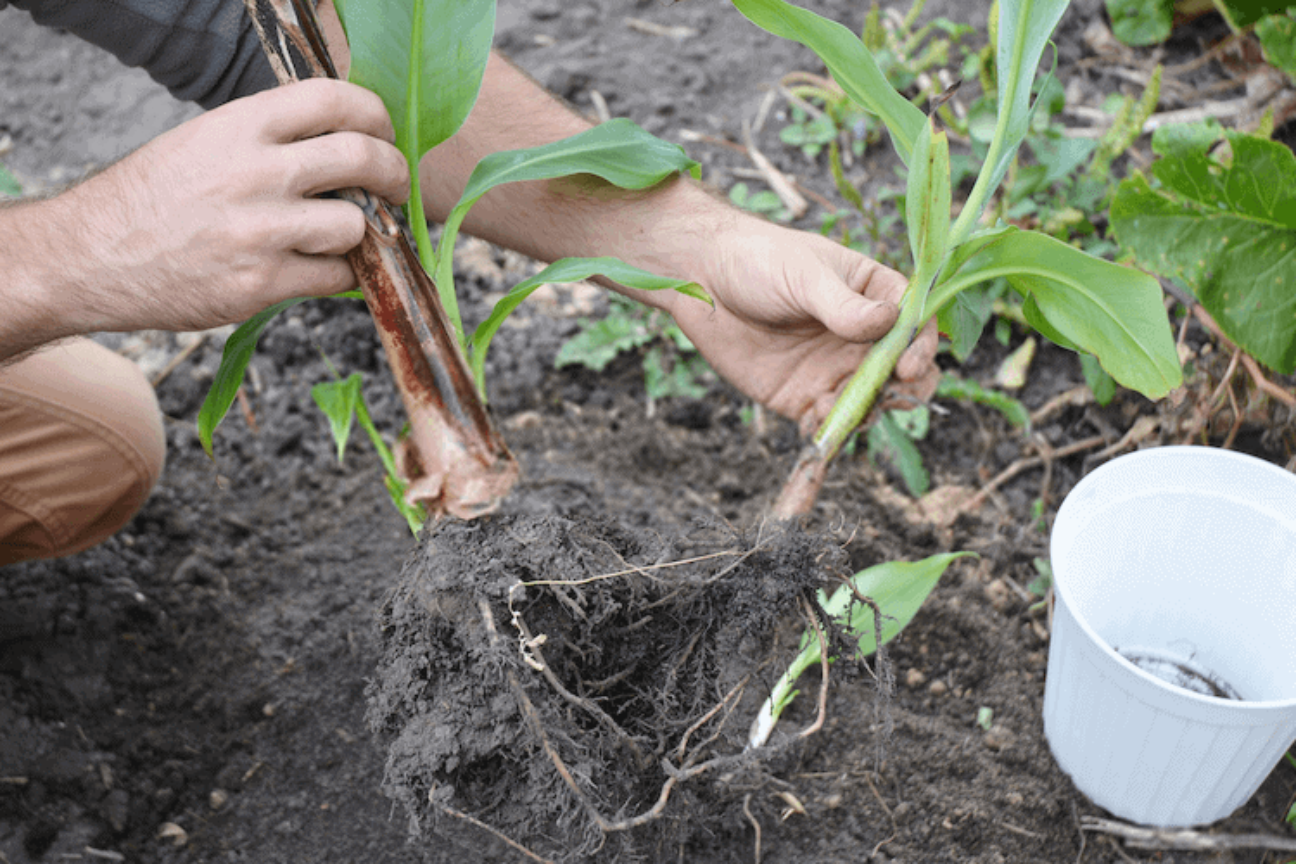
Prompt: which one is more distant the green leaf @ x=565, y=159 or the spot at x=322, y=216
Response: the green leaf @ x=565, y=159

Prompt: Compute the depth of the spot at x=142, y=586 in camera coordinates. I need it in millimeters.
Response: 570 mm

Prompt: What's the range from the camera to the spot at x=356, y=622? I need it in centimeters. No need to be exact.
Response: 55 cm

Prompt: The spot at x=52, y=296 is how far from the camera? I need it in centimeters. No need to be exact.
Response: 42 cm

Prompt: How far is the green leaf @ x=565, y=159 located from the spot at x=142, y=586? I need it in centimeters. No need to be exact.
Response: 29 cm

